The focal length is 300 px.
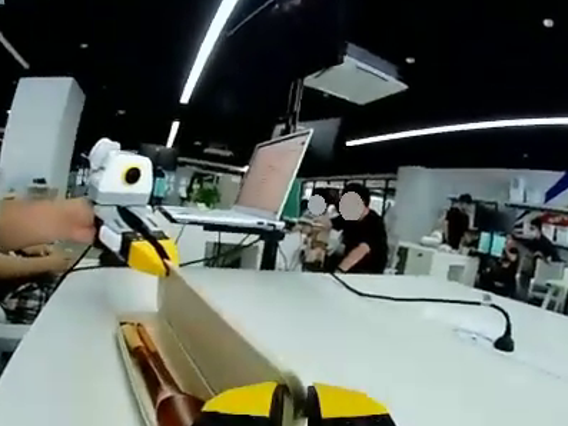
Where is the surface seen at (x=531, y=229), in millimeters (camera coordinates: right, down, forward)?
(3833, 127, 3531)

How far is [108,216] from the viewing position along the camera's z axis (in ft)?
1.004

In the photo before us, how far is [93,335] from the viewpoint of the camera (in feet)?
0.799

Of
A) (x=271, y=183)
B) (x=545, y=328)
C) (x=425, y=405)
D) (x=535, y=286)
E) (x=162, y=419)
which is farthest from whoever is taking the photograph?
(x=535, y=286)

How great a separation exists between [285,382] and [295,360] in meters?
0.187

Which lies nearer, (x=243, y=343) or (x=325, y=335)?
(x=243, y=343)

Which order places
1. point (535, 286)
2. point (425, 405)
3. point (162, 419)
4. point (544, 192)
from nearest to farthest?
1. point (162, 419)
2. point (425, 405)
3. point (535, 286)
4. point (544, 192)

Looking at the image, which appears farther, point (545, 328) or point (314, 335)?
point (545, 328)

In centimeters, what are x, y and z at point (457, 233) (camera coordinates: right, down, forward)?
(253.3, 24.8, 390.7)

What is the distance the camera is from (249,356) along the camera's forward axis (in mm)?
141

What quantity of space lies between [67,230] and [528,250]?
5.046 meters

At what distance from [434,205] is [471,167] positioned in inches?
39.75

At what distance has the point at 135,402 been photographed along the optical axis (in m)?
0.163

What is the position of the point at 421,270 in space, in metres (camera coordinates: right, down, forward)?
(1.566, 0.635, 3.144)

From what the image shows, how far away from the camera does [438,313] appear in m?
0.529

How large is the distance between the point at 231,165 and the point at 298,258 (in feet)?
12.862

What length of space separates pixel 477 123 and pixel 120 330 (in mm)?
4294

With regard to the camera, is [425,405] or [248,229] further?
[248,229]

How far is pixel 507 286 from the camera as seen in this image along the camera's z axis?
3.114m

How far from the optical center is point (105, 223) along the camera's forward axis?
0.293m

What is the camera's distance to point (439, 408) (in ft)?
0.649

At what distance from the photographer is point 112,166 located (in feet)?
1.040

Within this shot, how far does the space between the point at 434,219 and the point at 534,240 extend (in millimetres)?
1867
